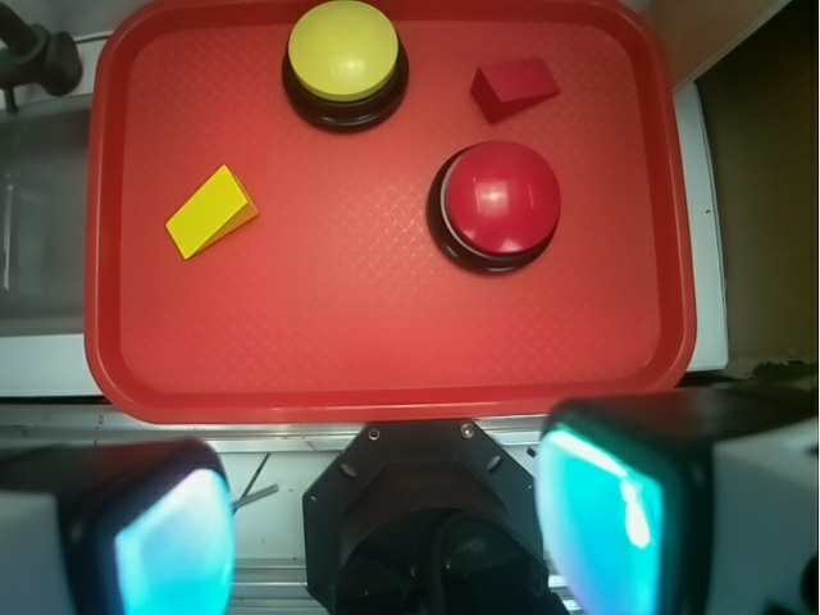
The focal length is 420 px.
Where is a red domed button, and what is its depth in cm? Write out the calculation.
Location: (497, 203)
Edge pixels: (441, 201), (560, 201)
Span in pixels = 560 - 441 = 119 px
Actual span ≈ 7.4 cm
Distance = focal length · actual span / span in pixels = 420 · 7.4 / 119 = 26.1 cm
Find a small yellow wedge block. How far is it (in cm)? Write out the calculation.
Location: (212, 212)
Edge pixels: (194, 193), (222, 236)
Span in pixels = √((222 - 194)² + (236 - 193)²) = 51 px
Actual span ≈ 3.3 cm
Distance = focal length · actual span / span in pixels = 420 · 3.3 / 51 = 27.2 cm
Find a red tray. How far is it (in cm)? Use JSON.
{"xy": [385, 360], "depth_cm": 28.4}
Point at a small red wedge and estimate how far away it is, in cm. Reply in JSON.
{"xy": [514, 87], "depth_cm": 28.0}
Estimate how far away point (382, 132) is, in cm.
29.3
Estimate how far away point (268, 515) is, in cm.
28.8
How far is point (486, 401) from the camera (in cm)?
27.1
